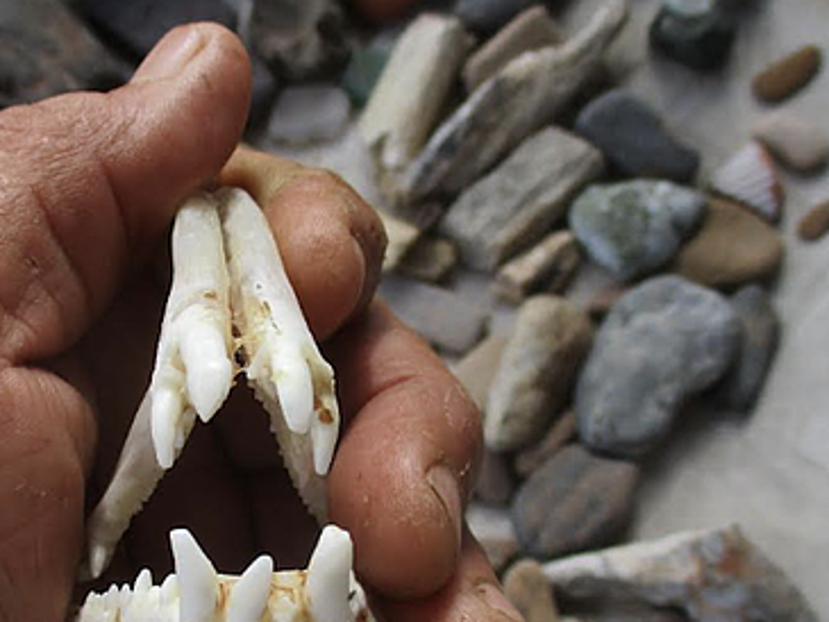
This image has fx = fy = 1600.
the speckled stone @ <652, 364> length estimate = 3.3 centimeters.
